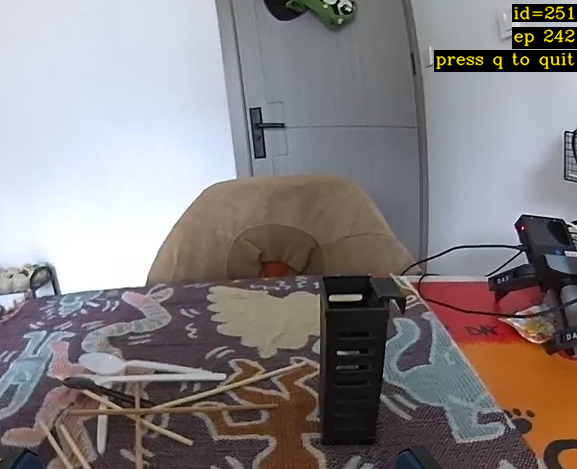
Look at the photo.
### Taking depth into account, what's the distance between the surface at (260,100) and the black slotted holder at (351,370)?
~1.68m

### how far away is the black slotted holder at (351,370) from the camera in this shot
~0.29m

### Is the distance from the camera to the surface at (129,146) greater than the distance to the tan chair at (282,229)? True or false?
true

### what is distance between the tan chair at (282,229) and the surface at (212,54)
~1.22m

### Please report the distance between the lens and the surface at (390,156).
~1.89m

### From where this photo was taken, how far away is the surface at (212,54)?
~1.75m

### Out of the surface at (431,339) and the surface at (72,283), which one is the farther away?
the surface at (72,283)

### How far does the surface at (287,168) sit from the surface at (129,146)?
~0.73m

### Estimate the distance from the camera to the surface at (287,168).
~1.89m

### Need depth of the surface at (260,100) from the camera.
~1.81m

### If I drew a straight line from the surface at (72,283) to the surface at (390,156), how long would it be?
~1.71m

